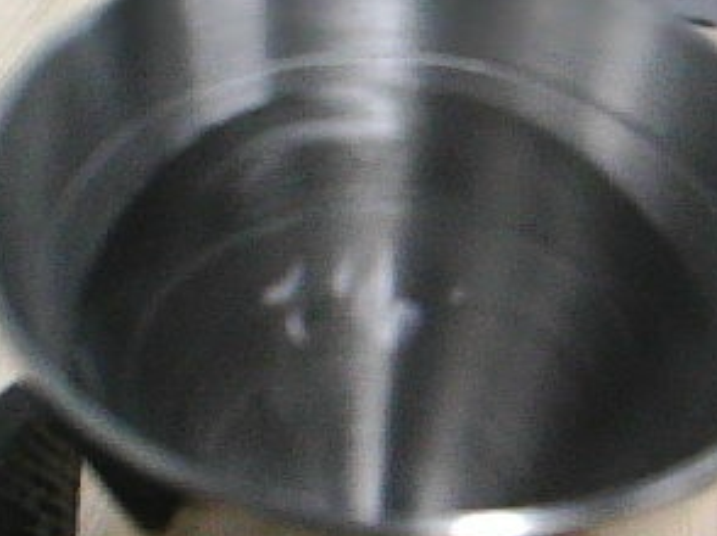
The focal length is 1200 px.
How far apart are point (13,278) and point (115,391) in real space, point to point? around 2.6 centimeters
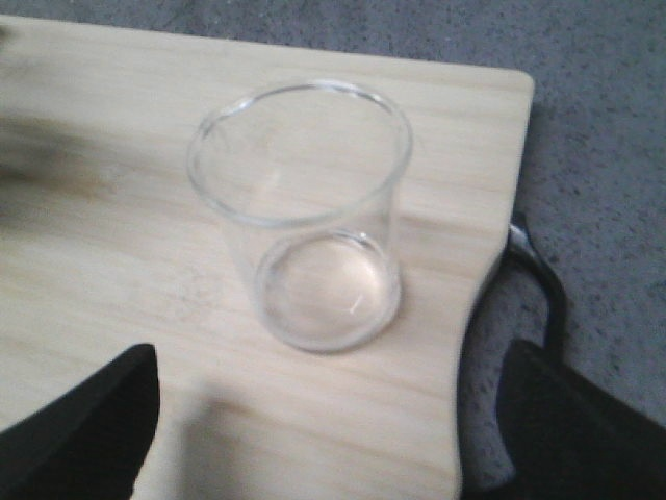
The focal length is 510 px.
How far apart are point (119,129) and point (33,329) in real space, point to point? around 9.7 centimeters
